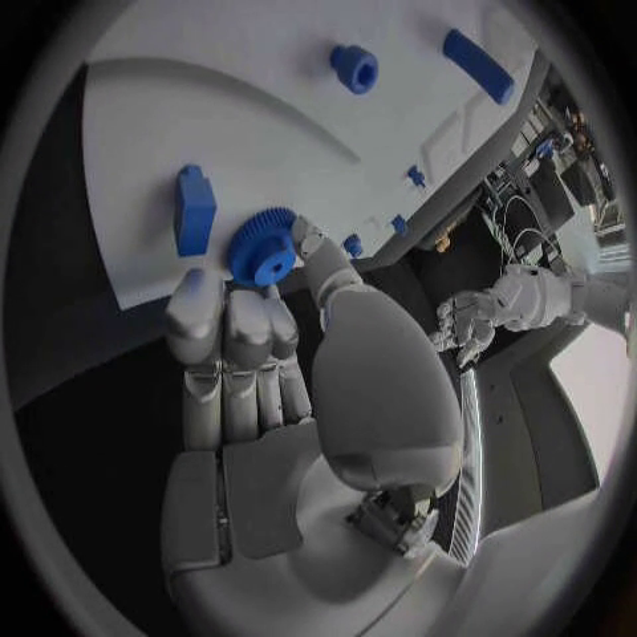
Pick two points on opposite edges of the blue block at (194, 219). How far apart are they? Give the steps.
Physical span ≈ 3.2 cm
Opposite edges: (193, 257), (197, 165)
Span in the image = √((197 − 193)² + (257 − 165)²) = 92 px
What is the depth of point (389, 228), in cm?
27.4
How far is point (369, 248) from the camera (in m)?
0.30
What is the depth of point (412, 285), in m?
2.04
